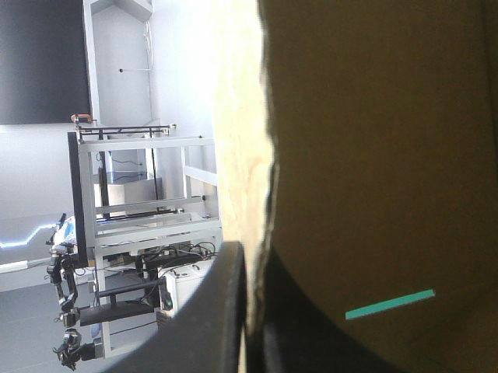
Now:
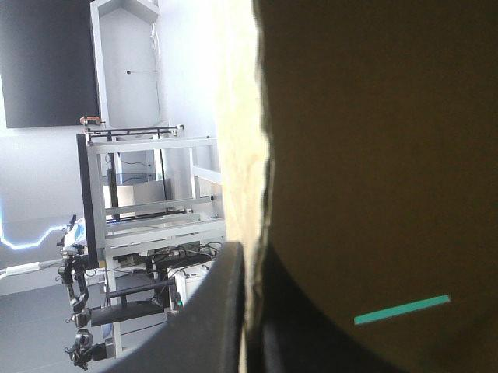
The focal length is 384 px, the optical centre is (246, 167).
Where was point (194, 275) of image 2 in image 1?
[184, 275]
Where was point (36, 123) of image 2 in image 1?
[26, 120]
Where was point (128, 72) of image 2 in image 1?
[121, 70]
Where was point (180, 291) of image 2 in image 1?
[170, 291]
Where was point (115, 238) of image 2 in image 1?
[105, 238]
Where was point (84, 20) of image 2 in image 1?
[76, 17]
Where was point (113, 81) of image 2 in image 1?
[105, 79]
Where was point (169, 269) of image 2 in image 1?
[159, 268]
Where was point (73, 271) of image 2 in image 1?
[62, 270]
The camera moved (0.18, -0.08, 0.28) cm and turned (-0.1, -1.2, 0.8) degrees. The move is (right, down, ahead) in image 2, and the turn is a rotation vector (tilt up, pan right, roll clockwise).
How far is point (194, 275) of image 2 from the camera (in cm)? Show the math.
Match in image 1: (184, 275)
Lens distortion: small
Corrected for the turn = (184, 275) rotated by (0.1, 1.2, -0.8) degrees = (194, 275)
Parallax in x = 194 - 194 = 0 px, too small to triangulate
Estimated depth: about 246.1 cm
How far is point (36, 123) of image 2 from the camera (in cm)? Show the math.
Match in image 1: (26, 120)
Lens distortion: small
Corrected for the turn = (26, 120) rotated by (0.1, 1.2, -0.8) degrees = (36, 123)
Parallax in x = 36 - 36 = 0 px, too small to triangulate
Estimated depth: about 391.1 cm
